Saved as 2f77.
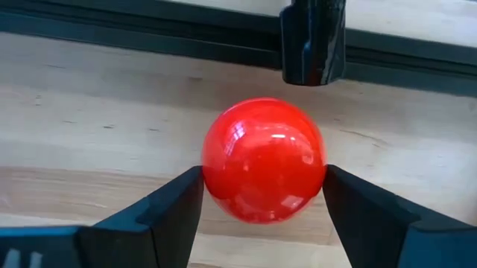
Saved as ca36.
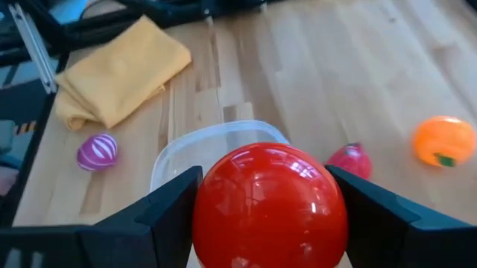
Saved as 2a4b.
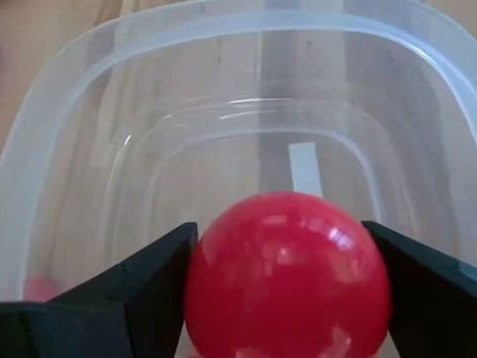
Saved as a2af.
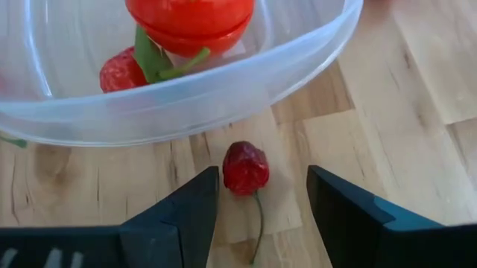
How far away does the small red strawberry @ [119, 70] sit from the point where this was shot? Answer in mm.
91
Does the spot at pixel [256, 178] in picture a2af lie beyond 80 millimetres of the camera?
yep
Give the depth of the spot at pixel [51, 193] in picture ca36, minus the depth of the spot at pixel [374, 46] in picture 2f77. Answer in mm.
250
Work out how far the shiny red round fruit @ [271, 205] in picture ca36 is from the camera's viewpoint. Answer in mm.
71
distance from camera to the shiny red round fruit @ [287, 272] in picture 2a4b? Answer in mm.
69
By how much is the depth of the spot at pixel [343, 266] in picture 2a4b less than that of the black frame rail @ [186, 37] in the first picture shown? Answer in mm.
25
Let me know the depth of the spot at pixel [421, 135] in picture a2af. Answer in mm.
128
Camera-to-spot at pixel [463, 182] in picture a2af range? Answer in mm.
122
